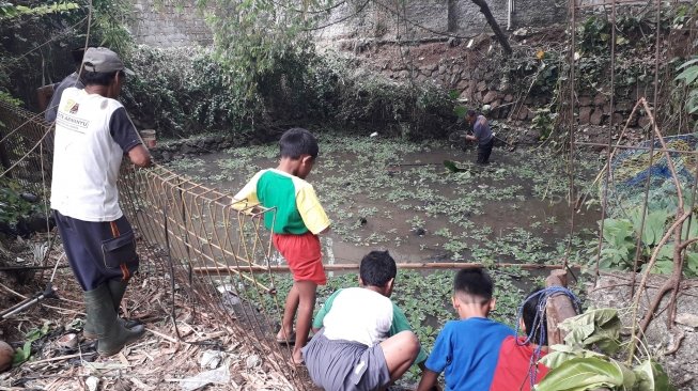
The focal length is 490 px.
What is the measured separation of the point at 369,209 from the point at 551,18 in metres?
7.83

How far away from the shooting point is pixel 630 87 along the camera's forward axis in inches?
368

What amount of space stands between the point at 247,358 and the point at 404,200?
16.2 ft

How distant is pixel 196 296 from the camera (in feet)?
9.34

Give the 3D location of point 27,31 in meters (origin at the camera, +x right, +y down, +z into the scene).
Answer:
(-5.13, -2.62, 7.75)

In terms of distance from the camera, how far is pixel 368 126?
39.0 feet

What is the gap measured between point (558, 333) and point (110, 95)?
2.35 m

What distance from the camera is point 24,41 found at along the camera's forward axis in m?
7.68

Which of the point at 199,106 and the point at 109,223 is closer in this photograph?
the point at 109,223

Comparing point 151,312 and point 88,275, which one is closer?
point 88,275

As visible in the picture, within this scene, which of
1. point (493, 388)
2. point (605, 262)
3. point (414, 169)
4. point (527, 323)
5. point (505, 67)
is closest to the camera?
point (493, 388)

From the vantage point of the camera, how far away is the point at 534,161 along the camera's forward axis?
9.18 metres

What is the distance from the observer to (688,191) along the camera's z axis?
328 cm

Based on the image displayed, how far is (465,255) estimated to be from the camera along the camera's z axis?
17.0 ft

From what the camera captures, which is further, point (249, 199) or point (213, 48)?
point (213, 48)

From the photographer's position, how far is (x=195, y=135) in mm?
11438

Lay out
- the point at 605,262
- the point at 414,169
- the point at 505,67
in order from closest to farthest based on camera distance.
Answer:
the point at 605,262
the point at 414,169
the point at 505,67

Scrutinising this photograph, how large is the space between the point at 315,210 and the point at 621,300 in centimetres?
148

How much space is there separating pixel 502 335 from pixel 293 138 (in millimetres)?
1428

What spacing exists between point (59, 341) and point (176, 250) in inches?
29.9

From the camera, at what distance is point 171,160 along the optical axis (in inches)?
405

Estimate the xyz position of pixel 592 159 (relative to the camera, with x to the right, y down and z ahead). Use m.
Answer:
(4.46, -0.66, 8.90)

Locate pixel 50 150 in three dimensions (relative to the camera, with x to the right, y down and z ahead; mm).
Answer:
(-2320, -353, 3779)
